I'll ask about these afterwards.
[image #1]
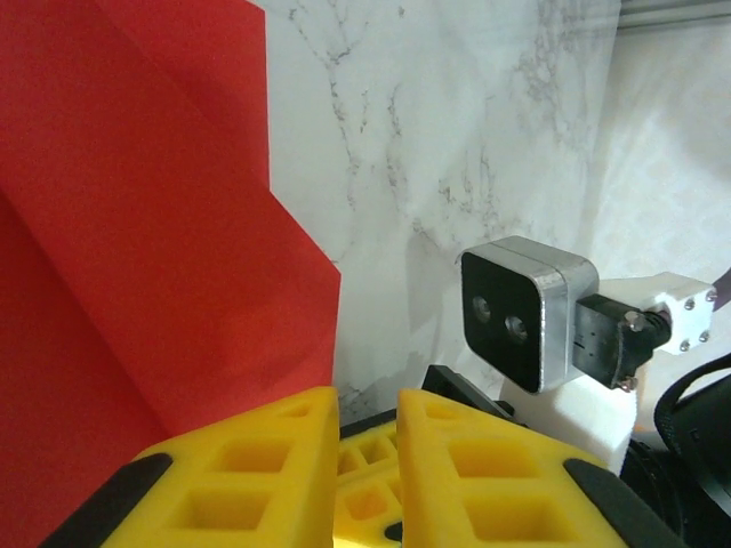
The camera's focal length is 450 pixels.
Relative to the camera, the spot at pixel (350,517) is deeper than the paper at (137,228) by 3.6cm.
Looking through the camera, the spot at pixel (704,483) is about 16.0cm away.
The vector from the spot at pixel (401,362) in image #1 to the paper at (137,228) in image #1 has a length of 14.4cm.
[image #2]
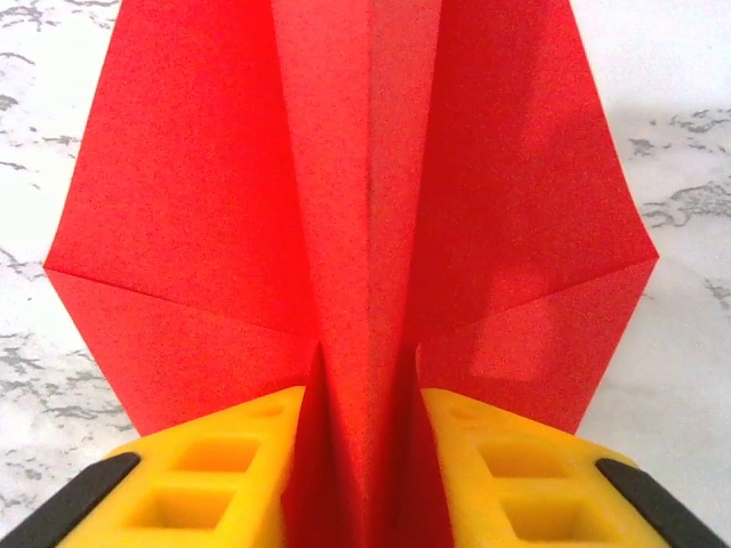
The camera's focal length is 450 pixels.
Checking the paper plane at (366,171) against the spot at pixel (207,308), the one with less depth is the paper plane at (366,171).
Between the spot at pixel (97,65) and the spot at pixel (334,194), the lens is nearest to the spot at pixel (334,194).
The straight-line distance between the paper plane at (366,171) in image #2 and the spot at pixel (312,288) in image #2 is 2.8cm.
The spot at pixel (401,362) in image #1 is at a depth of 20.6cm.
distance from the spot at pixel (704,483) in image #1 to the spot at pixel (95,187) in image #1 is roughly 21.0cm
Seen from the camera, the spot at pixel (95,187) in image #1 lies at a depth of 7.9cm.
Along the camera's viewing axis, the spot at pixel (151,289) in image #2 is 8.8cm out.
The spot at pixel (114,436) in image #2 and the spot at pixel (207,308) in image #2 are 3.4cm apart.
